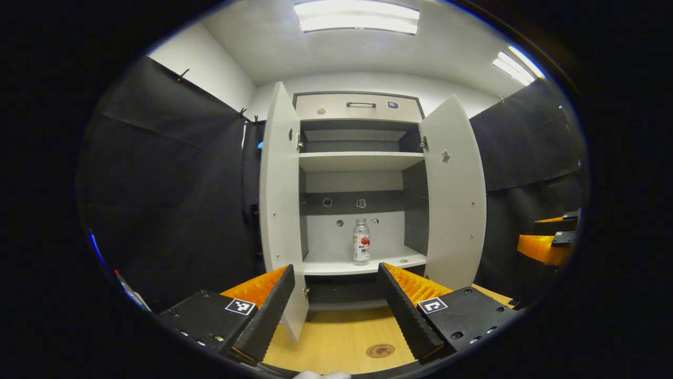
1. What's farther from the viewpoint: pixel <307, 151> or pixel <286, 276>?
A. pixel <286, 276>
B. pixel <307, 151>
B.
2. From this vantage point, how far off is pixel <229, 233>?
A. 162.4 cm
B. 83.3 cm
B.
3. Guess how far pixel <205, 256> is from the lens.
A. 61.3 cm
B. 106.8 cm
A.
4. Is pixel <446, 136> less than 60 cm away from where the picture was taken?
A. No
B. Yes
B.
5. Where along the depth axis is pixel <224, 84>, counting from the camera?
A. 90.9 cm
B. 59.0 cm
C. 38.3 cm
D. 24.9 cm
A.
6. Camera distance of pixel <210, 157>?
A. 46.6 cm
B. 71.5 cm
B.
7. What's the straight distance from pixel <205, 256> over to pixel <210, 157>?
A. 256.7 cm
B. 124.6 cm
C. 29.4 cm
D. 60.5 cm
D.
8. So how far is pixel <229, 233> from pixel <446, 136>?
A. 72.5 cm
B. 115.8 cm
B.
